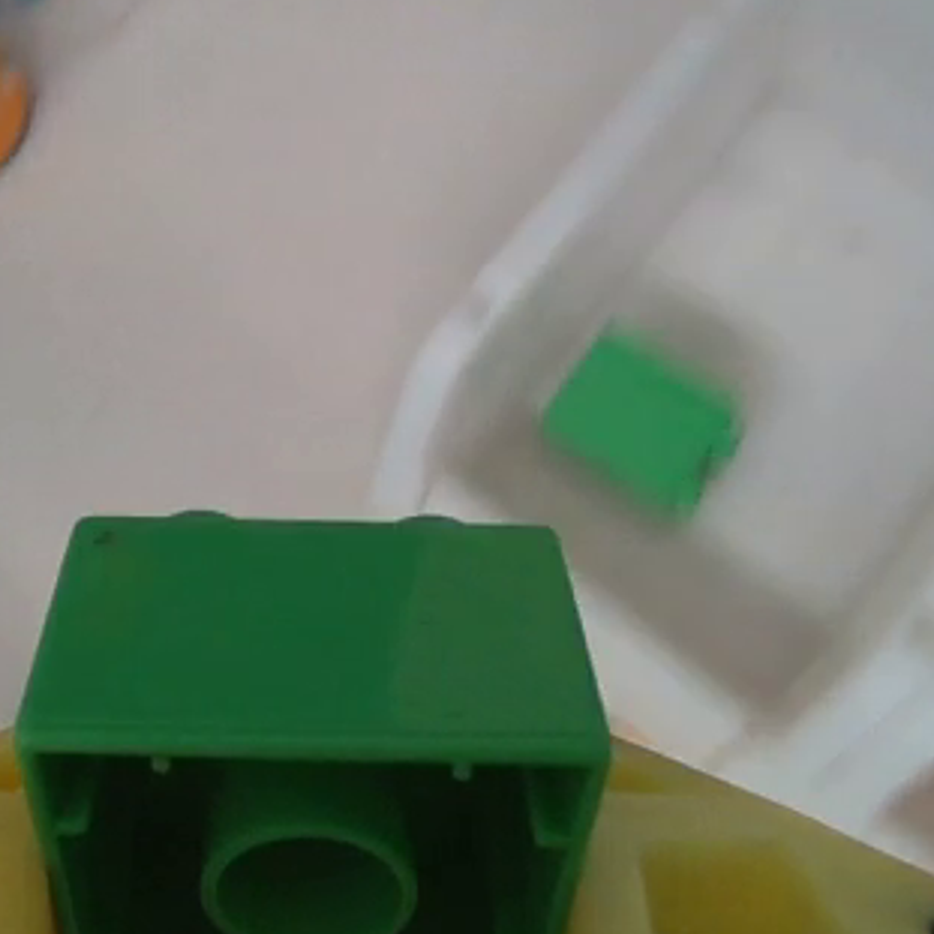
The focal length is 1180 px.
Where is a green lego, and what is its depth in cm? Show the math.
Position in the image: (653, 427)
Edges: (575, 372), (714, 471)
Size in the image = sqrt((714 - 575)**2 + (471 - 372)**2) = 171 px
Real size ~ 4.2 cm
Depth = focal length * real size / size in the image = 1180 * 4.2 / 171 = 29.0 cm
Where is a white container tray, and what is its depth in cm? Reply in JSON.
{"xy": [914, 208], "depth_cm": 31.7}
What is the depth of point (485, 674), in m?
0.064
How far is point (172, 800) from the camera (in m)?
0.075
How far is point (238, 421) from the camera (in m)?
0.360
